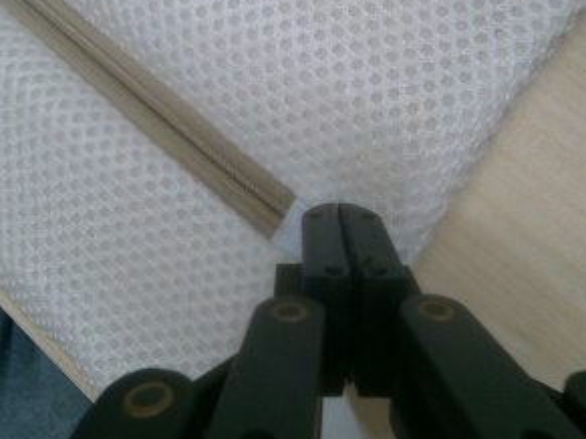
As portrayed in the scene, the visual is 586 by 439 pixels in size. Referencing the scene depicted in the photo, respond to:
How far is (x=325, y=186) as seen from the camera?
0.098 meters

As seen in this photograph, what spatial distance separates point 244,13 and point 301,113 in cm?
3.4

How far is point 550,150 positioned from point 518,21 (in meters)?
0.031

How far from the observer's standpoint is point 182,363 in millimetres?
101

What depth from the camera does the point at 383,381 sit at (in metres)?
0.072

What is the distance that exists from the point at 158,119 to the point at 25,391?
5.44 inches

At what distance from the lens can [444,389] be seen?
0.051m

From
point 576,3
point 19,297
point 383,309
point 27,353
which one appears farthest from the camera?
point 27,353

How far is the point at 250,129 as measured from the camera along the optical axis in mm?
110

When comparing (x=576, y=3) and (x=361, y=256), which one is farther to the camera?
(x=576, y=3)

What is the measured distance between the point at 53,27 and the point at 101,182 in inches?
1.90

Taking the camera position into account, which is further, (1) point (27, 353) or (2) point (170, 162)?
(1) point (27, 353)

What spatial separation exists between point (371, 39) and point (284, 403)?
0.090 metres

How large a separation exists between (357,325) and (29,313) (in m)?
0.100

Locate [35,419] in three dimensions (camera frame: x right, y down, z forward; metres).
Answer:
(-0.100, 0.078, 0.171)

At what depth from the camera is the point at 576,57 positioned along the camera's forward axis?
0.102 metres

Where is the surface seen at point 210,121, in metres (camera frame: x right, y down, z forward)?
(-0.022, -0.026, 0.116)

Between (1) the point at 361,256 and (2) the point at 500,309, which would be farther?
(2) the point at 500,309

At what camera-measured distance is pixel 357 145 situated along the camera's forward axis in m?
0.094

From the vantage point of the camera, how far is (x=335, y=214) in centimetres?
8.9

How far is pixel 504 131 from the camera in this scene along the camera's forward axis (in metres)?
0.106

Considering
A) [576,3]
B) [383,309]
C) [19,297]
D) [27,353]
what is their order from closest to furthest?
[383,309] → [576,3] → [19,297] → [27,353]

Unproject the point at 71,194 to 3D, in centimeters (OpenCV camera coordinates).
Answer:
(-5.2, -0.6, 10.3)
